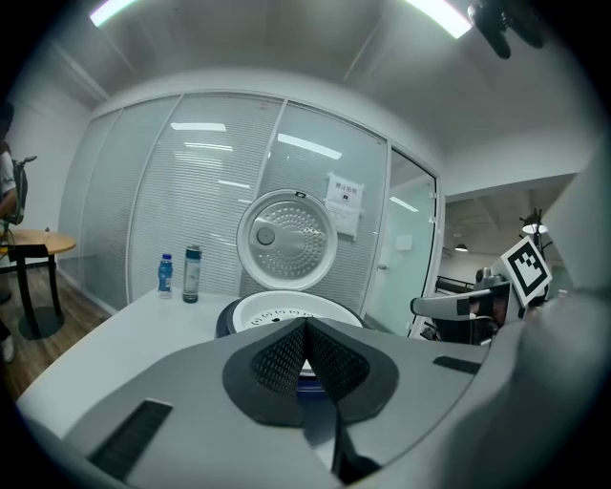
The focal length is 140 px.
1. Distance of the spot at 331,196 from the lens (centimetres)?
116.2 cm
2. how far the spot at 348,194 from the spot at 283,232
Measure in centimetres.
99.4 cm
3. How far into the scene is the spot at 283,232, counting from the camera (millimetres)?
404 mm
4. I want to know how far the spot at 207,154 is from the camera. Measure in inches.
37.8 in
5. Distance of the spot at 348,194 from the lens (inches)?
46.9 in
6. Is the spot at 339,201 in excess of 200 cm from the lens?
No
